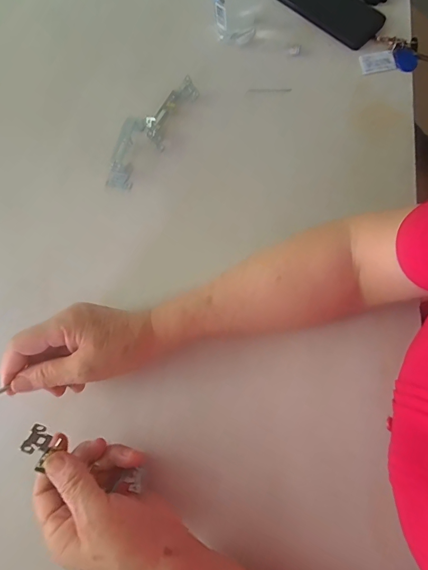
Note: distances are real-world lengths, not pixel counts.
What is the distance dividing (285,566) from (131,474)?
0.536ft

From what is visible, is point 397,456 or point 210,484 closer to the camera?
point 397,456

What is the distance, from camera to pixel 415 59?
45.9 centimetres

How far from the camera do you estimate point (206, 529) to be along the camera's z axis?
0.350 metres

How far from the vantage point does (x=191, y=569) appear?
306mm

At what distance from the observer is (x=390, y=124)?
43.7cm

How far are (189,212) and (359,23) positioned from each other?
0.403 m

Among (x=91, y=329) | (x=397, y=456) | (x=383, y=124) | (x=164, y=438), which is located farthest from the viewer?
(x=383, y=124)

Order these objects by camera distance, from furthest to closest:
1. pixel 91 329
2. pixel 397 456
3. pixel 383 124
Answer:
pixel 383 124, pixel 91 329, pixel 397 456

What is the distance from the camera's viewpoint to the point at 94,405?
0.422m

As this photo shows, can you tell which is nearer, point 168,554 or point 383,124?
point 168,554

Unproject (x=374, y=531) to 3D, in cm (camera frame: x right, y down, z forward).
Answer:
(15.4, 23.2, 34.1)

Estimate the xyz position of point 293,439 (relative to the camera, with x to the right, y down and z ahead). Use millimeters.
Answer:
(85, 159, 376)

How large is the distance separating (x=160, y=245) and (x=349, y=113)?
12.31 inches

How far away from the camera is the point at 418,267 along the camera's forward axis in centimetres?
28.4

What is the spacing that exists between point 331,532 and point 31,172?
536 mm

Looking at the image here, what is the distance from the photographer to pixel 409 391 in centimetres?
28.3

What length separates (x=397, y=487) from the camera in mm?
275

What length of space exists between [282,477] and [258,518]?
0.042 meters

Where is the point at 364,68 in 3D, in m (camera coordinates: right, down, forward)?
(0.215, -0.312, 0.463)

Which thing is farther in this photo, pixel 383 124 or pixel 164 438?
pixel 383 124

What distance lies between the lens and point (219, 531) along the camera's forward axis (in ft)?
1.146

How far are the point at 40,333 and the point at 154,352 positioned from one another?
9.9 centimetres
